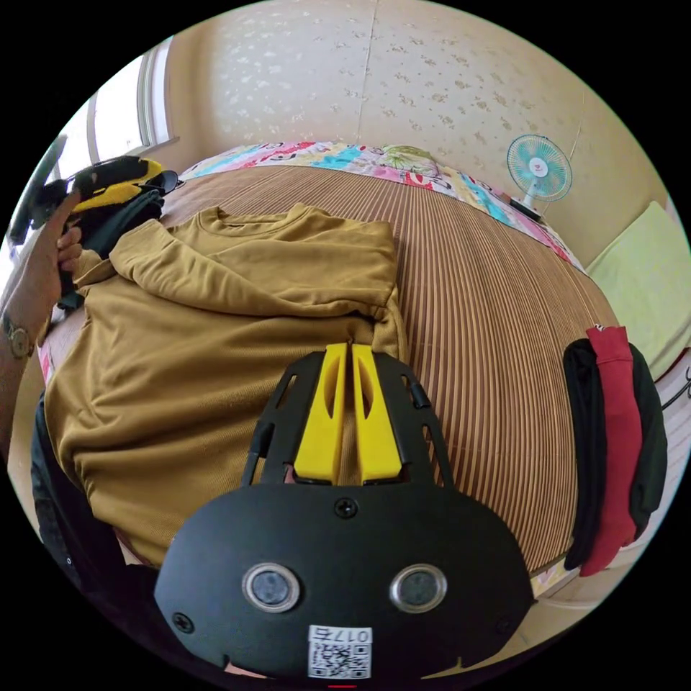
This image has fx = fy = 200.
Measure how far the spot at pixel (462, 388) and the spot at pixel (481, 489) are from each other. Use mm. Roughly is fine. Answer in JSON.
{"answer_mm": 113}
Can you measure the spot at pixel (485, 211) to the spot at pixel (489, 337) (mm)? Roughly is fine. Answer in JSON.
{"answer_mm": 787}
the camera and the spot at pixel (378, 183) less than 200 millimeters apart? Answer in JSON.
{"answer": false}
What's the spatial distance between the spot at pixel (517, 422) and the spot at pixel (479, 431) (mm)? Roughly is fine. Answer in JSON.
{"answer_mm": 71}
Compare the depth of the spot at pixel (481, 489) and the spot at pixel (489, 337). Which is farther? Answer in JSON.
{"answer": "spot at pixel (489, 337)"}
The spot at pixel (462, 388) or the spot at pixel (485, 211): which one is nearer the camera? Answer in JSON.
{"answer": "spot at pixel (462, 388)"}
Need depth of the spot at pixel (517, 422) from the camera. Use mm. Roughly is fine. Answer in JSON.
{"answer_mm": 190}
